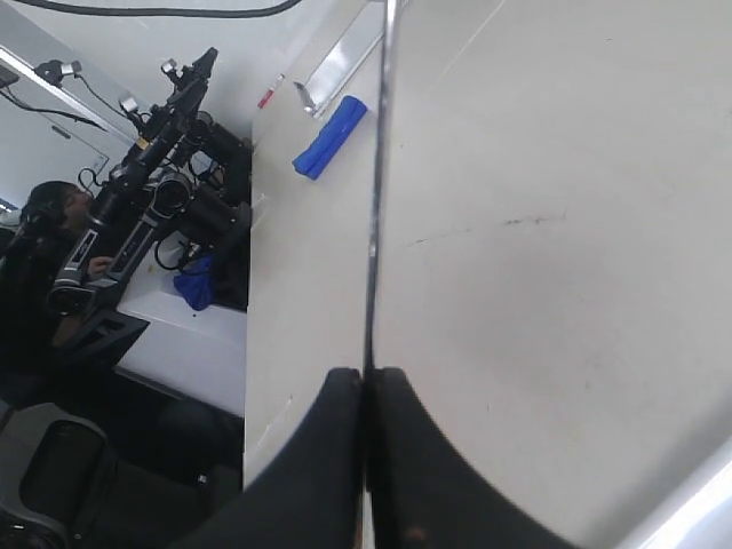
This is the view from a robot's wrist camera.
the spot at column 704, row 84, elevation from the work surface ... 0.0 centimeters
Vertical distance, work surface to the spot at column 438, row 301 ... 0.0 centimeters
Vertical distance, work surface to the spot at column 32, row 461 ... 16.7 centimeters
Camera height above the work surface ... 23.8 centimeters
